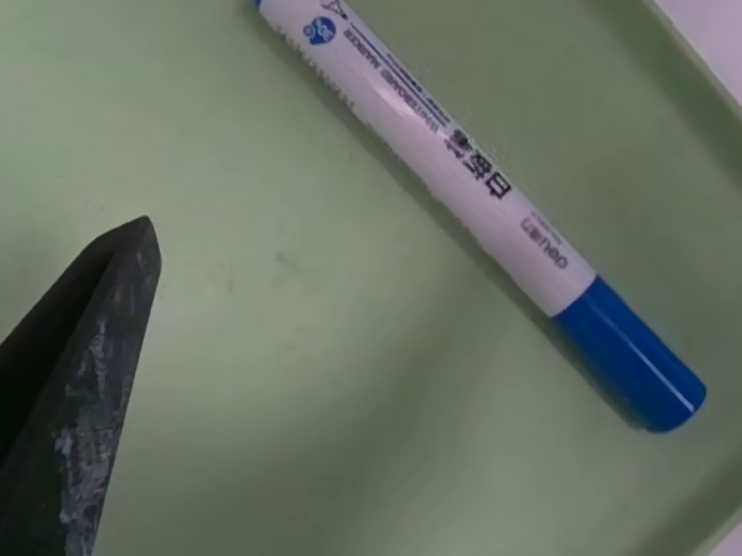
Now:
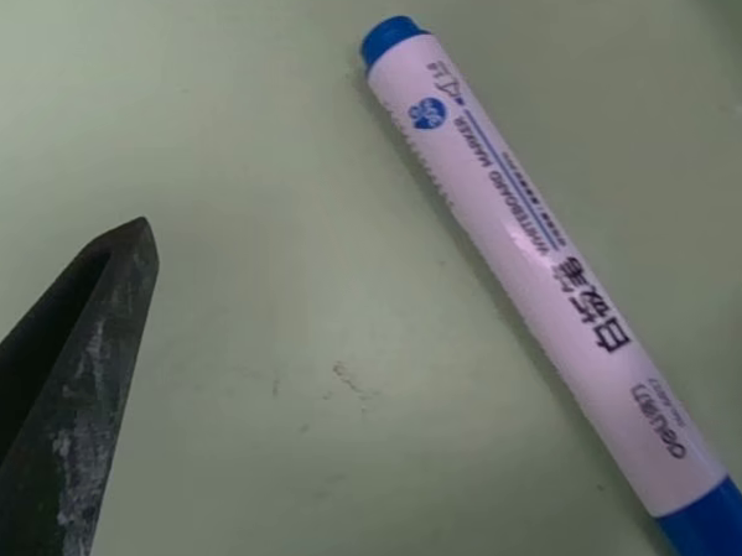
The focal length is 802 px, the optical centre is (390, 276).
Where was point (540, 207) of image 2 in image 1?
[424, 94]
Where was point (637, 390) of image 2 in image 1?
[524, 223]
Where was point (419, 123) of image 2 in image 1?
[313, 39]
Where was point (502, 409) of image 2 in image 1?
[420, 261]
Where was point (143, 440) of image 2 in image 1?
hidden
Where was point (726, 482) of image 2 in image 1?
[597, 279]
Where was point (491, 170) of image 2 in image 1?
[381, 70]
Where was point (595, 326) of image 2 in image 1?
[485, 180]
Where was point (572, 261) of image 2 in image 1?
[458, 133]
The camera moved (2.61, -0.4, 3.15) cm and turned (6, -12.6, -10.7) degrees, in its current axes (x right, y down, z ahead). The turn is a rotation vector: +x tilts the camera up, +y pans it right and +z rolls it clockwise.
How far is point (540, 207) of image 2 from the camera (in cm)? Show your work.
In image 1: (424, 94)
Lens distortion: small
Corrected for the turn = (424, 94) rotated by (-6, 12.6, 10.7) degrees = (629, 202)
Shift in x = 629 - 540 = 89 px
Pixels from centre = 629 - 390 = 239 px
Depth = (focal length * move right - pixels from centre * move ahead) / shift = (802 * 2.61 - 239 * 3.15) / 89 = (2093.22 - 752.85) / 89 = 1340.37 / 89 = 15.1 cm
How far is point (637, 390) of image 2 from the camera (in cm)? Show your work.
In image 1: (524, 223)
Lens distortion: small
Corrected for the turn = (524, 223) rotated by (-6, 12.6, 10.7) degrees = (715, 351)
Shift in x = 715 - 637 = 78 px
Pixels from centre = 715 - 390 = 325 px
Depth = (focal length * move right - pixels from centre * move ahead) / shift = (802 * 2.61 - 325 * 3.15) / 78 = (2093.22 - 1023.75) / 78 = 1069.47 / 78 = 13.7 cm
